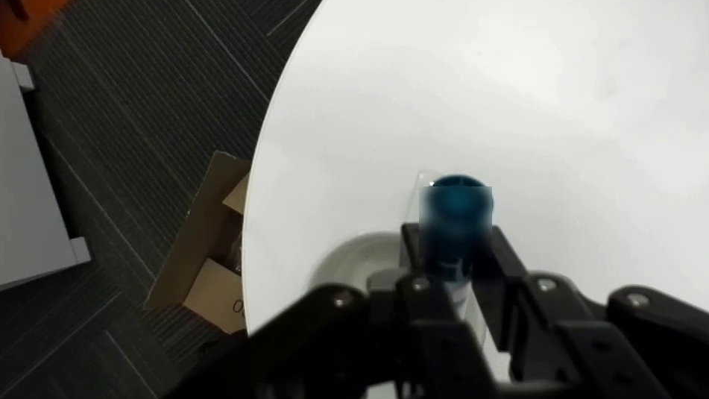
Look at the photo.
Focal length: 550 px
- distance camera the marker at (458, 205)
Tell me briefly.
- It's roughly 0.153 metres from the lens.
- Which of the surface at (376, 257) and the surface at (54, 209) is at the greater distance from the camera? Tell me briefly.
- The farther one is the surface at (54, 209).
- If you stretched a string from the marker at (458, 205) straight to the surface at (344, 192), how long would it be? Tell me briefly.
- They're about 0.218 metres apart.
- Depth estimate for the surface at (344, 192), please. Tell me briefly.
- 0.367 metres from the camera.
